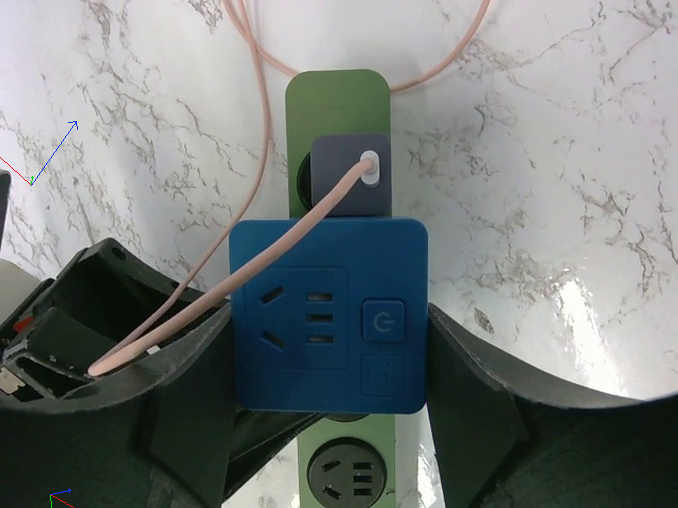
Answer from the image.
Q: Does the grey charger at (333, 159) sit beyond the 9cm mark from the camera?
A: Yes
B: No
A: A
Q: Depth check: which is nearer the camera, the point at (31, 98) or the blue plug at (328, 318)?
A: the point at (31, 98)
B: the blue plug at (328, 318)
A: B
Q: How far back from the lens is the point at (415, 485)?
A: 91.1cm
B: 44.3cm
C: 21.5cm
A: C
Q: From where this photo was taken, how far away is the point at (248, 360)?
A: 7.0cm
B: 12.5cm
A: B
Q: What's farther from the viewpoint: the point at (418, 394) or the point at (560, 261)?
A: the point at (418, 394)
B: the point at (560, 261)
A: B
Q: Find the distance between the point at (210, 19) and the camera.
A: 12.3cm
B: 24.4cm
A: B
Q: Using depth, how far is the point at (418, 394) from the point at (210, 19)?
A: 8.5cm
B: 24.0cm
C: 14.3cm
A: B
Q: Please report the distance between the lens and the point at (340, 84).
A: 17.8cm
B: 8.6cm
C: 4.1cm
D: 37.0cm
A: A
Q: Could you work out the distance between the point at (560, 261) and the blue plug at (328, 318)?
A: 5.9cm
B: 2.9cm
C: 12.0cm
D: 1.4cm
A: C
